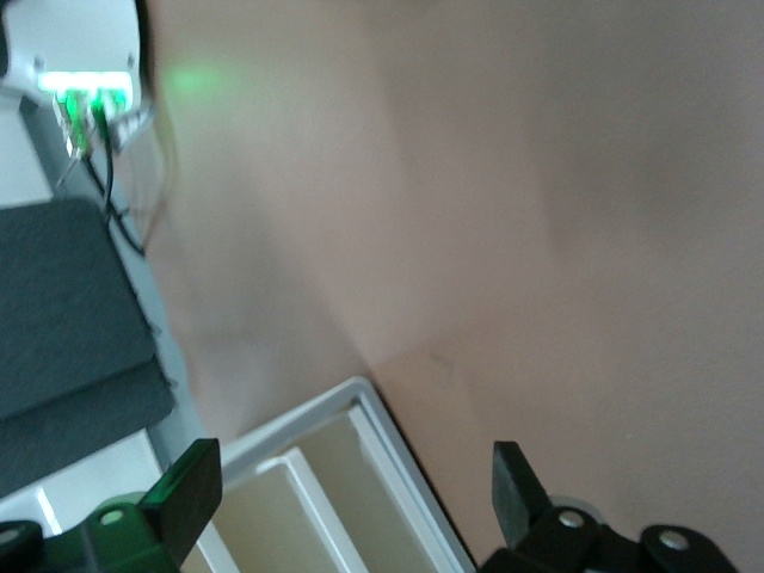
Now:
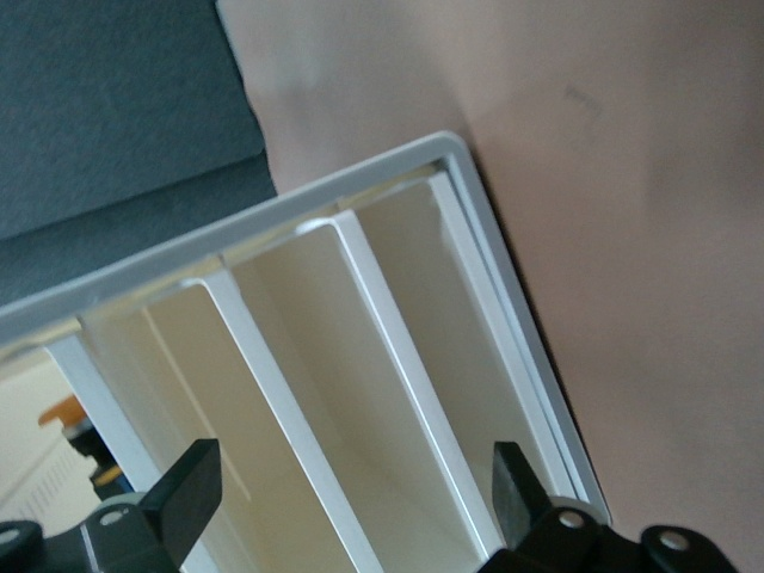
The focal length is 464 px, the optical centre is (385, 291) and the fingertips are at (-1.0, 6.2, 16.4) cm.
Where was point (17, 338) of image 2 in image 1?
out of view
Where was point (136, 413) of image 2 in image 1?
out of view
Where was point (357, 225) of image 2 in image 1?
[302, 457]
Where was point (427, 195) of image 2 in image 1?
[348, 423]
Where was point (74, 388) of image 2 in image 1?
out of view
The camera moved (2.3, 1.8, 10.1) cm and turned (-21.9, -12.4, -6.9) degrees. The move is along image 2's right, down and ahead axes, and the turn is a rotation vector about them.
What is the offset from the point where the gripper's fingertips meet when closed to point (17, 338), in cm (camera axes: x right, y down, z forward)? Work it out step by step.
Same point in image 1: out of view, so can't triangulate
Depth by eye ≈ 18.3 cm
Right of the camera ≈ -14.7 cm
Down from the camera ≈ 1.9 cm
Offset = (right, down, depth) - fingertips = (-14.7, 1.9, 18.3) - (-1.0, 6.2, 16.4) = (-13.7, -4.3, 1.9) cm
Between the fingers? no
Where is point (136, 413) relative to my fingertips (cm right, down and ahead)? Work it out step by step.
Same point in image 1: out of view, so can't triangulate
Depth by eye ≈ 21.4 cm
Right of the camera = (x - centre x) × depth / focal length = (136 - 385) × 21.4 / 464 = -11.5 cm
Down from the camera = (y - centre y) × depth / focal length = (413 - 291) × 21.4 / 464 = 5.6 cm
Offset = (right, down, depth) - fingertips = (-11.5, 5.6, 21.4) - (-1.0, 6.2, 16.4) = (-10.5, -0.6, 5.0) cm
Between the fingers? no
